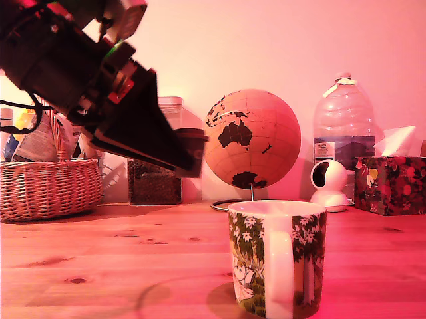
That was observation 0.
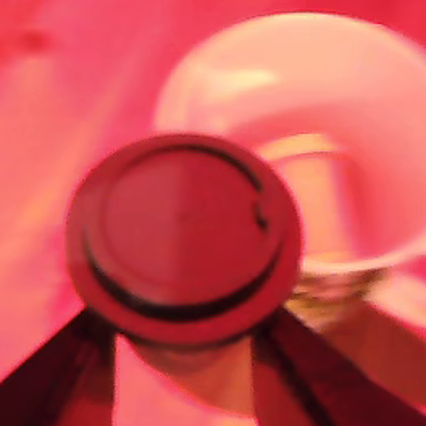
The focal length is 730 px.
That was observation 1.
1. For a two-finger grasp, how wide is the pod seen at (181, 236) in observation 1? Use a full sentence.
The real-world width of the pod seen at (181, 236) in observation 1 is close to 0.032 metres.
